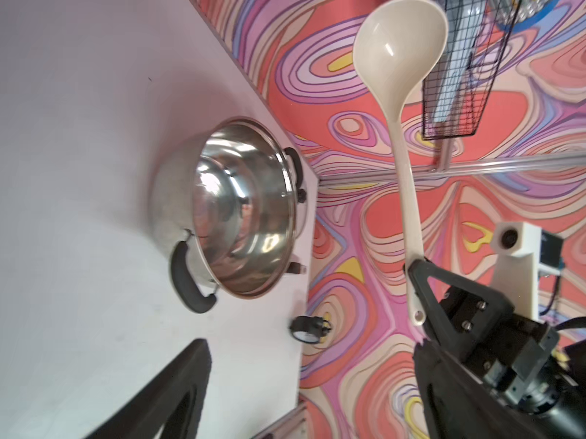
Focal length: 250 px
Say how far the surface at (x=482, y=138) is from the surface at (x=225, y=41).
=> 68.8 cm
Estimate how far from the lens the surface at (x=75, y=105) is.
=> 29.4 cm
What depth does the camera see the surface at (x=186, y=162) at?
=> 30.8 cm
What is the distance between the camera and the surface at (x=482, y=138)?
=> 62.8 cm
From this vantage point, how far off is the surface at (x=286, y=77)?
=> 60.1 cm
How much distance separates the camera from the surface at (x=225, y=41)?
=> 53.6 cm
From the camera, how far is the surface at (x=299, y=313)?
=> 76.8 cm
